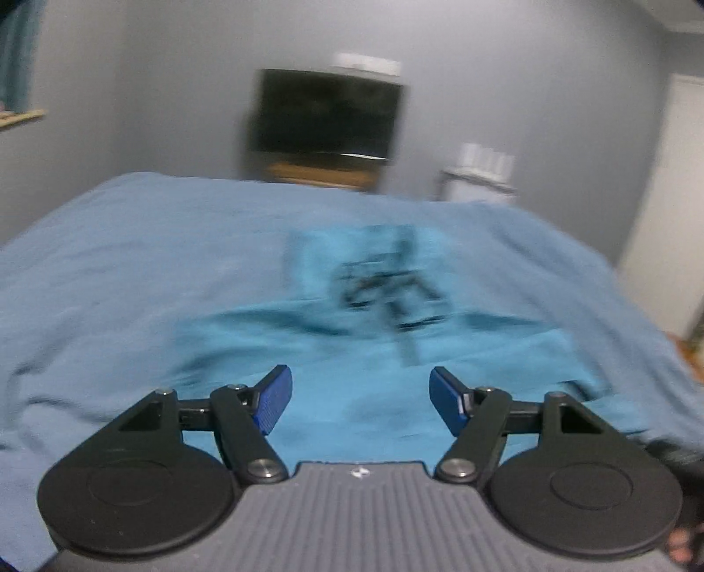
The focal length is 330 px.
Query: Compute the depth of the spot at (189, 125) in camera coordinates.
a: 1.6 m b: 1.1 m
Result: a
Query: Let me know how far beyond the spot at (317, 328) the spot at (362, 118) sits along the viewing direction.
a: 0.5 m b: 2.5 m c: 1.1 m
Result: c
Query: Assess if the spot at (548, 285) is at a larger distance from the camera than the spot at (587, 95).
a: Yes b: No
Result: b
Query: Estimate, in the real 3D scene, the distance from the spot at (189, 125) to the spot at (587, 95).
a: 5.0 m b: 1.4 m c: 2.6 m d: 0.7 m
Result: c
